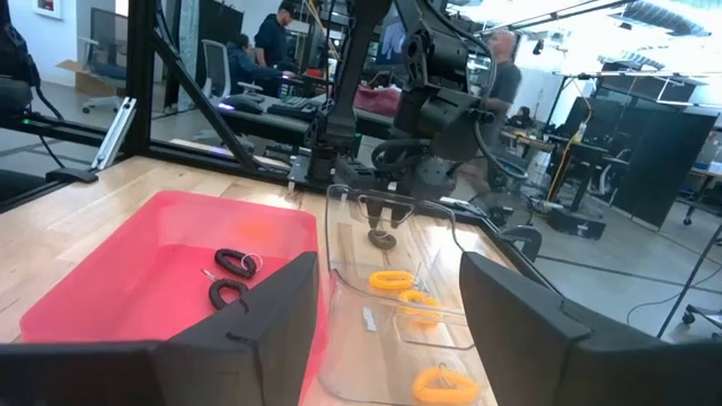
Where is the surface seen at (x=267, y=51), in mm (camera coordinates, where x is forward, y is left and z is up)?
(3887, 991, 1636)

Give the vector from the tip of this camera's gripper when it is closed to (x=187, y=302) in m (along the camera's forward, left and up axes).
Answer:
(0.244, 0.179, -0.077)

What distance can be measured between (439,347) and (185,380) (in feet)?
1.270

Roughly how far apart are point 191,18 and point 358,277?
4.389 metres

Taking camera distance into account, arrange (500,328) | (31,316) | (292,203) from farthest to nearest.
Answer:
(292,203)
(31,316)
(500,328)

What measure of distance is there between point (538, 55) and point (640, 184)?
6.659ft

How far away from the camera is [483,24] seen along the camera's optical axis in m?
4.540

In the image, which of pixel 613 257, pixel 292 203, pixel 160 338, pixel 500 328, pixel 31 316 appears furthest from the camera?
pixel 613 257

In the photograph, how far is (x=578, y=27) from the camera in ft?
14.355

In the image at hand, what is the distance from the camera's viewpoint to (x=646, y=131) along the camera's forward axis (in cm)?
427.1

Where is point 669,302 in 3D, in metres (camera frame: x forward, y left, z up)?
(2.970, -2.532, -0.805)

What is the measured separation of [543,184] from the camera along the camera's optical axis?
4393 mm

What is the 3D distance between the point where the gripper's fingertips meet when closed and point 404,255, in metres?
0.474

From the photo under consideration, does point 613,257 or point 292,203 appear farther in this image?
point 613,257

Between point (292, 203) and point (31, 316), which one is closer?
point (31, 316)

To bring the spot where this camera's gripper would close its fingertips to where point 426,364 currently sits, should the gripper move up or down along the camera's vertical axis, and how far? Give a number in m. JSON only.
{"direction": "down", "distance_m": 0.139}

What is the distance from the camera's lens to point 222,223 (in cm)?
43.9

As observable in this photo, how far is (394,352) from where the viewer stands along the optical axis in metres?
0.366

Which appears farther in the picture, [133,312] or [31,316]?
[133,312]

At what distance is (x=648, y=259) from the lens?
3.788m

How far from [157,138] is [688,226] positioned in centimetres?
624.4

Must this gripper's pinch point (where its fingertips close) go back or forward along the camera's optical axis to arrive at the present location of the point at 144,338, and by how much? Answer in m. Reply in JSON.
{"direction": "forward", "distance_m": 0.194}

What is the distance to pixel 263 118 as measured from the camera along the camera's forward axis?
42.59 inches

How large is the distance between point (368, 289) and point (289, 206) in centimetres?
26.4

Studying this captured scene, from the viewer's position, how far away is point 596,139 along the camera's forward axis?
4443 millimetres

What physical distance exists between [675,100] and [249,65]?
481.3cm

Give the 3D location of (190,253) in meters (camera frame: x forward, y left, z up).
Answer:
(0.426, 0.200, -0.057)
